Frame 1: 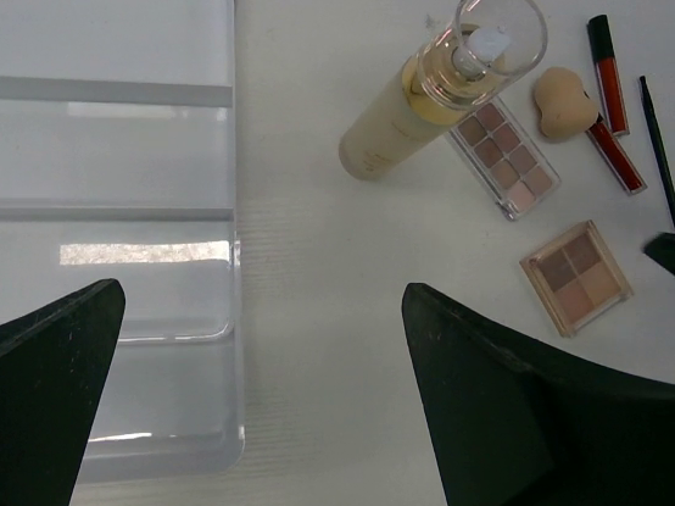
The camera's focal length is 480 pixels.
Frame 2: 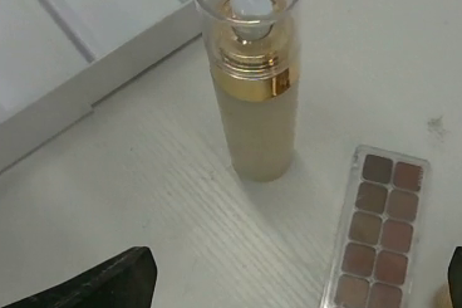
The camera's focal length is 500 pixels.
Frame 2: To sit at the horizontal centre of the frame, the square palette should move left.
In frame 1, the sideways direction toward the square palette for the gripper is right.
